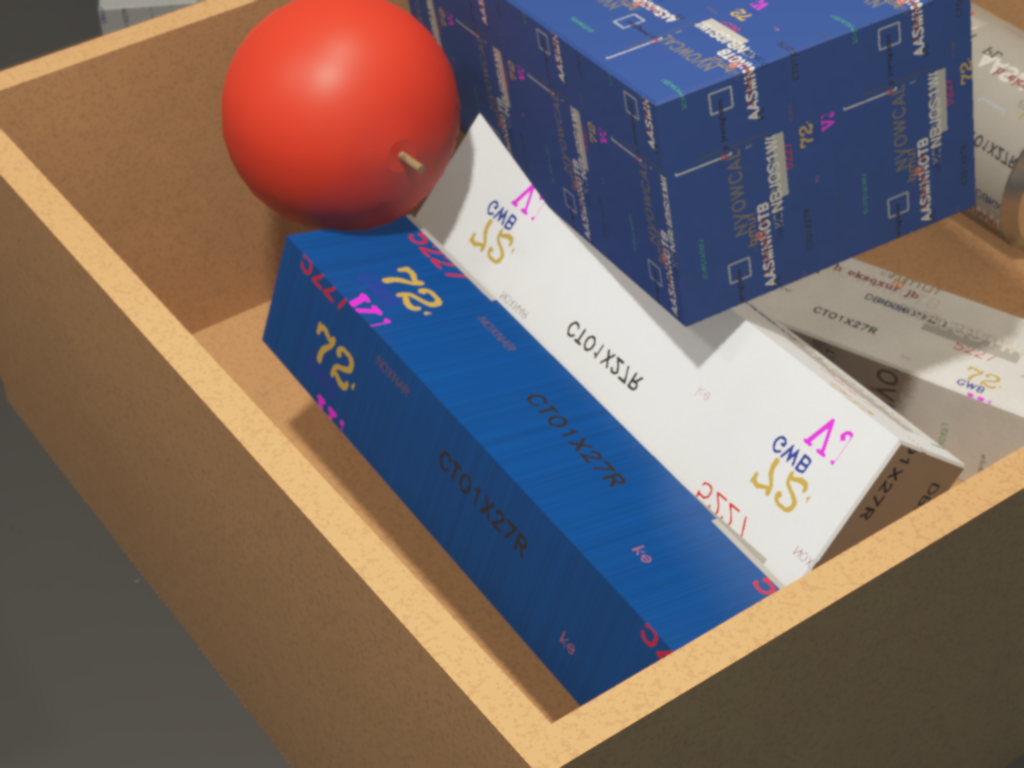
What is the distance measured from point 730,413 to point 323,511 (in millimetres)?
133

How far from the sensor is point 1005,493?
16.52 inches

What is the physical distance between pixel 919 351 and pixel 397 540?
172 mm

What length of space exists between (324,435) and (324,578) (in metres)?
0.186

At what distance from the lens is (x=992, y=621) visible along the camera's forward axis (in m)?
0.452

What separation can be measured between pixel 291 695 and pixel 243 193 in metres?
0.204

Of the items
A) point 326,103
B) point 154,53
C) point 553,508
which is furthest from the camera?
point 154,53

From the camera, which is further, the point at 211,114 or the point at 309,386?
the point at 211,114

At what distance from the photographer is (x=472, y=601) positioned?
55.3 centimetres

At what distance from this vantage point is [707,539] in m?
0.482

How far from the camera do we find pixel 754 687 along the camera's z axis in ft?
1.298

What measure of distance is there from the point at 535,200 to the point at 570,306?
0.124 feet

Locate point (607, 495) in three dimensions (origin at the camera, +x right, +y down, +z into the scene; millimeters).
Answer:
(25, 29, 485)

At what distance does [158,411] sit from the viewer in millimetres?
481

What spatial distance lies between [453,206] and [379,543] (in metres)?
0.193

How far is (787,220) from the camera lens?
49.1cm

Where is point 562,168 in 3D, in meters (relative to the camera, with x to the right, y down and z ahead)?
(0.014, -0.061, 0.532)

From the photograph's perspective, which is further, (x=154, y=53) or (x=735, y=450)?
(x=154, y=53)

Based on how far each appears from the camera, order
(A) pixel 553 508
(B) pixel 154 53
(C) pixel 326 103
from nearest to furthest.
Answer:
(A) pixel 553 508
(C) pixel 326 103
(B) pixel 154 53

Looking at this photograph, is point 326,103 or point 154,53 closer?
point 326,103

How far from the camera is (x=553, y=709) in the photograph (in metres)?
0.523

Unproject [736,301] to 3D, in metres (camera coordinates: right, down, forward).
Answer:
(0.060, -0.022, 0.496)

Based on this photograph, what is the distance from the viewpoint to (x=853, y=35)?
1.548 ft
